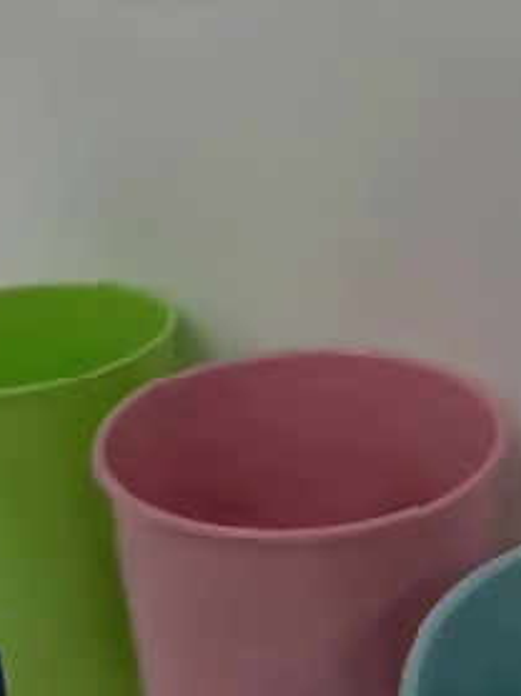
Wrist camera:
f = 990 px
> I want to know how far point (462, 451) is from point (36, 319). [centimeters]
28.8 centimetres
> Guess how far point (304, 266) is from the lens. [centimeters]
48.5 centimetres
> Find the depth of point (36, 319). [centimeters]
59.7 centimetres
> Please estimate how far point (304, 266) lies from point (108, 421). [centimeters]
13.0 centimetres
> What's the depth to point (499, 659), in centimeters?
30.6 centimetres
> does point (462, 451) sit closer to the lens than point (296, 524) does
yep
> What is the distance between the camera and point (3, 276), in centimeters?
67.3 centimetres
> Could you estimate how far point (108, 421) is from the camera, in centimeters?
41.5 centimetres
